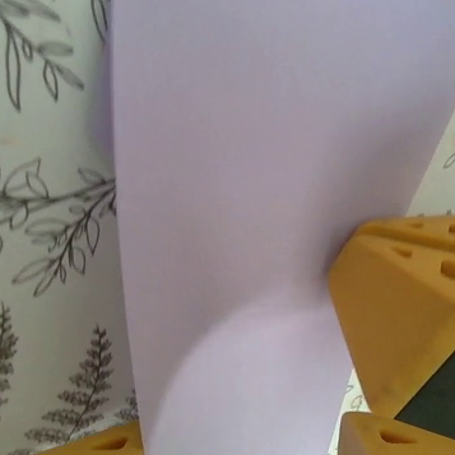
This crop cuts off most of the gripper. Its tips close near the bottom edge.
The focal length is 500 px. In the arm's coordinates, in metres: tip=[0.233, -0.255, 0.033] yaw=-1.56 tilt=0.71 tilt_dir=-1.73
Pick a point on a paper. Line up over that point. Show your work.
Paper: at (292, 79)
Spot straight below the gripper: (181, 369)
Error right in the picture: about 0.032 m
Error up in the picture: about 0.056 m
Picture right, in the arm's axes = (cos(yaw), sin(yaw)) = (cos(-1.56), sin(-1.56)) = (0.011, -1.000)
Picture up, in the arm's axes = (-sin(yaw), cos(yaw)) = (1.000, 0.011)
Move = error right * picture right + error up * picture up = 0.032 * (0.011, -1.000) + 0.056 * (1.000, 0.011) = (0.056, -0.031) m
Target = tip + move = (0.233, -0.255) + (0.056, -0.031) = (0.289, -0.286) m
Length of the move = sqrt(0.056^2 + (-0.031)^2) = 0.064 m
Already lined up (within 0.02 m)? 0.064 >= 0.02, so no
